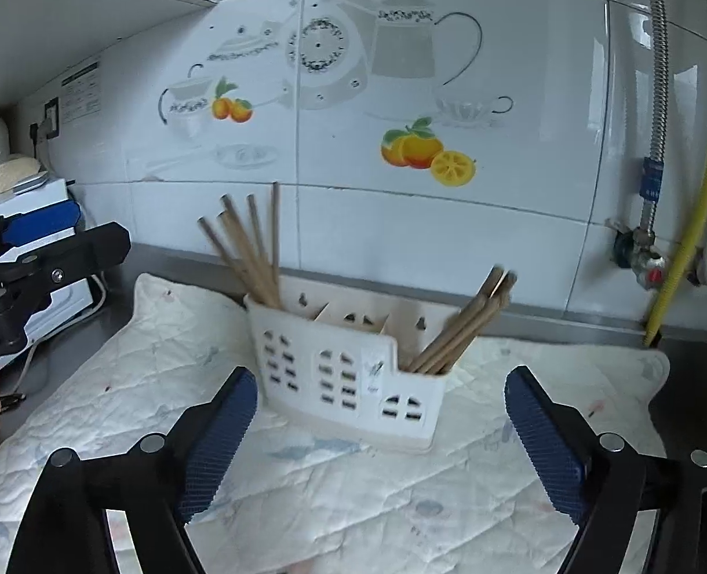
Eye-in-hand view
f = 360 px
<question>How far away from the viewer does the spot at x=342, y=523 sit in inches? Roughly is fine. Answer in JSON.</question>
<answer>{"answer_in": 10}</answer>
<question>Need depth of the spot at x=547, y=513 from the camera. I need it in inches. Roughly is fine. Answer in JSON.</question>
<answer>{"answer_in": 10}</answer>
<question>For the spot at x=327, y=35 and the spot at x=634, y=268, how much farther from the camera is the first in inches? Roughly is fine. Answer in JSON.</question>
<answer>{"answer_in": 2}</answer>
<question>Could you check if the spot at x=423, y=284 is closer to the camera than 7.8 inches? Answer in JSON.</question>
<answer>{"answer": false}</answer>
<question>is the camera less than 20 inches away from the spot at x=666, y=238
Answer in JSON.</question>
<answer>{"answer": true}</answer>
